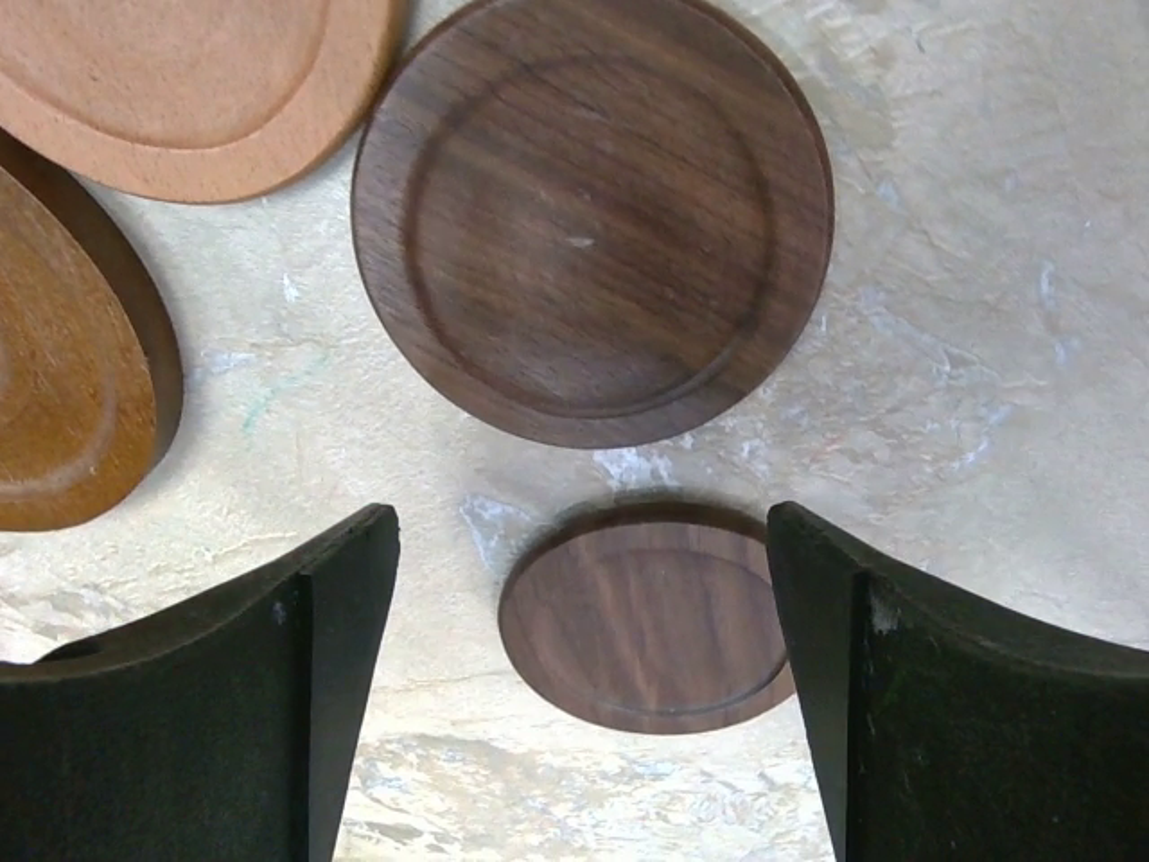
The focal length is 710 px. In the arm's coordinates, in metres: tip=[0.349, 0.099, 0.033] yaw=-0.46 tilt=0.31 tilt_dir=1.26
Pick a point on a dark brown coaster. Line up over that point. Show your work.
Dark brown coaster: at (593, 198)
Where the gripper would land: (585, 456)
Error right in the picture ≈ 0.002 m
Error up in the picture ≈ 0.062 m
Picture right, in the arm's axes = (cos(yaw), sin(yaw)) = (cos(-0.46), sin(-0.46)) = (0.896, -0.444)
Picture up, in the arm's axes = (-sin(yaw), cos(yaw)) = (0.444, 0.896)
Move = error right * picture right + error up * picture up = 0.002 * (0.896, -0.444) + 0.062 * (0.444, 0.896) = (0.029, 0.055) m
New position = tip + move = (0.349, 0.099) + (0.029, 0.055) = (0.378, 0.154) m
Length of the move = sqrt(0.029^2 + 0.055^2) = 0.062 m
Lined up before moving (within 0.02 m)? 0.062 >= 0.02, so no
